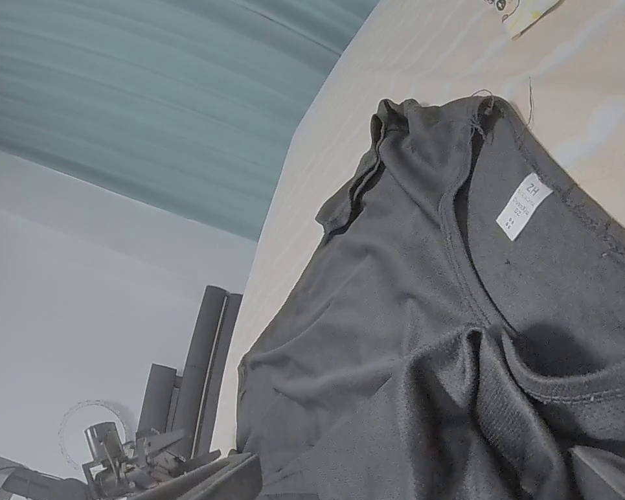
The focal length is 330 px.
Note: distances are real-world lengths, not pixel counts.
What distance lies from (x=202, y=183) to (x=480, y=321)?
7.979ft

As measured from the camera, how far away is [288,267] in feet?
1.87

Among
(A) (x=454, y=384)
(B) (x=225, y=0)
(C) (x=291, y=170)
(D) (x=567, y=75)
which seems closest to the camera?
(A) (x=454, y=384)

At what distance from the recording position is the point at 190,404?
2.05 m

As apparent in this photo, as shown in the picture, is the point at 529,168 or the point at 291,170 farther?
the point at 291,170

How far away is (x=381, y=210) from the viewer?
0.29 metres

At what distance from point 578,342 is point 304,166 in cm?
78.5

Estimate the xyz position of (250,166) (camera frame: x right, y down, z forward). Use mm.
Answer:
(-408, -542, 2229)

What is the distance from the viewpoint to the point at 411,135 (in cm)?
26.6

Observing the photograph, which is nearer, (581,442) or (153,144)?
(581,442)

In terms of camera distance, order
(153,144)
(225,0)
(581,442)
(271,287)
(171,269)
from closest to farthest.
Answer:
(581,442) → (271,287) → (225,0) → (153,144) → (171,269)

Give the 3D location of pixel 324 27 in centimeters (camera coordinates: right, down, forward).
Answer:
(0.9, -101.2, 142.0)

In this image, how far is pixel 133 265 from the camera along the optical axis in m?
2.38

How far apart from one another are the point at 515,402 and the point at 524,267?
0.210 feet

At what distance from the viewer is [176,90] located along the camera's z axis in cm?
180.7

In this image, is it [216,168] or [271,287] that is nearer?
[271,287]

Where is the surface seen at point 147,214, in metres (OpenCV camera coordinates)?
(-1.244, -0.280, 2.512)

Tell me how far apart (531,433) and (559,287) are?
58mm

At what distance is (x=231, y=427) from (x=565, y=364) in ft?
2.22

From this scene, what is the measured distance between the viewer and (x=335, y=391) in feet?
0.81

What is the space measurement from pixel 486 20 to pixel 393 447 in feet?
1.10

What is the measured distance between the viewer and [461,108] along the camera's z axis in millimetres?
211

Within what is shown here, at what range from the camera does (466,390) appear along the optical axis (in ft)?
0.35
